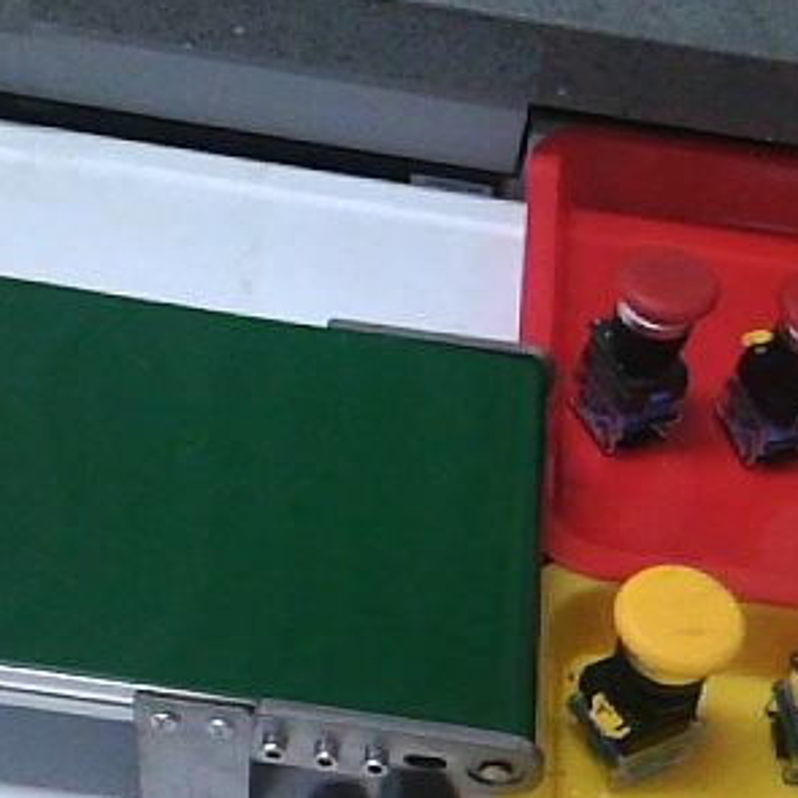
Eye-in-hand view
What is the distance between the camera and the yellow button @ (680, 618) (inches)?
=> 15.1in
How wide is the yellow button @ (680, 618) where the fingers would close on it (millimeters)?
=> 36mm
